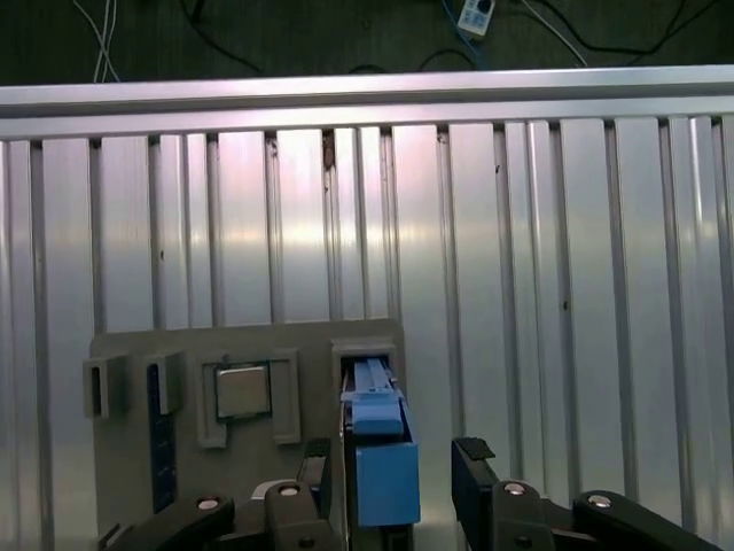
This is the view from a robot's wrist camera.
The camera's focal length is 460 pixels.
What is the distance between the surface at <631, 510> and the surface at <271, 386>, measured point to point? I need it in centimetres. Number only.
22.6
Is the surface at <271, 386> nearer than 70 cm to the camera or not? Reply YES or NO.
YES
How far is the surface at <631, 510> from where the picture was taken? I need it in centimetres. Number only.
10.3
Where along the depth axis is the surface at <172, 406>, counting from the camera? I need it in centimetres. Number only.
28.3
